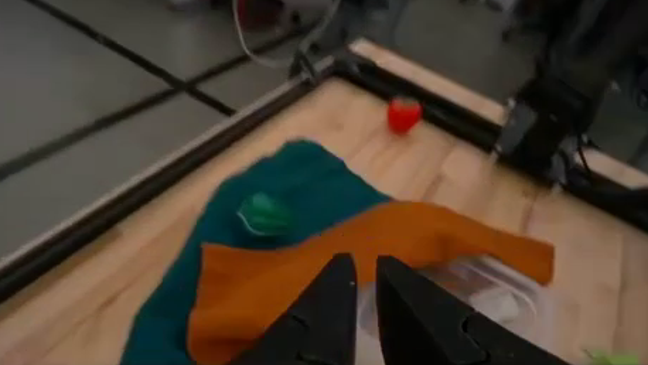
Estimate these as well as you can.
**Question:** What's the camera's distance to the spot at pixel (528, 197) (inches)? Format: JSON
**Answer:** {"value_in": 27.4}

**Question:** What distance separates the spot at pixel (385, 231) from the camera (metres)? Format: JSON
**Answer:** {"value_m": 0.463}

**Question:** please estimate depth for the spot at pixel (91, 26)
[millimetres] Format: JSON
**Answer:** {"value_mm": 2471}

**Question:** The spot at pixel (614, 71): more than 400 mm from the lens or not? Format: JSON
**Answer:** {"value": true}

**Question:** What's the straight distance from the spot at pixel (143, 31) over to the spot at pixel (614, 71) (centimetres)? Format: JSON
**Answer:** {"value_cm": 246.5}

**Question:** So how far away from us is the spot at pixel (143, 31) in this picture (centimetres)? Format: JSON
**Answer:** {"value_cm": 255.5}

